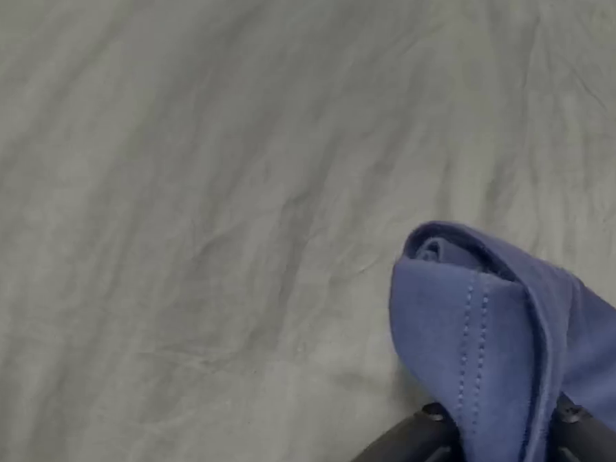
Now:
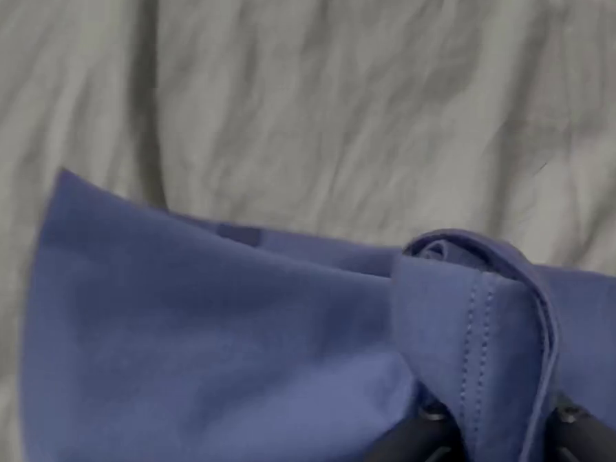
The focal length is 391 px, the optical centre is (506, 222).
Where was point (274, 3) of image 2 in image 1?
[564, 153]
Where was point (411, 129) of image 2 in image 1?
out of view
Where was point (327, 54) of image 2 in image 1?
[593, 199]
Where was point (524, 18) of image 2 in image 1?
out of view
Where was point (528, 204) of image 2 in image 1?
out of view
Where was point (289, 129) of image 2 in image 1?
[589, 248]
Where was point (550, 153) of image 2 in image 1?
out of view
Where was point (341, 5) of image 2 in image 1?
[590, 163]
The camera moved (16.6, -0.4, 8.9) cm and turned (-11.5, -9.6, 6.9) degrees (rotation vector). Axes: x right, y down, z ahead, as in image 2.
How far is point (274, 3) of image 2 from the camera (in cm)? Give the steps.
In image 1: (564, 153)
Lens distortion: too large to triangulate
Depth ≈ 13.0 cm
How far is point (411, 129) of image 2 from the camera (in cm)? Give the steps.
In image 1: out of view, so can't triangulate
Depth ≈ 15.6 cm
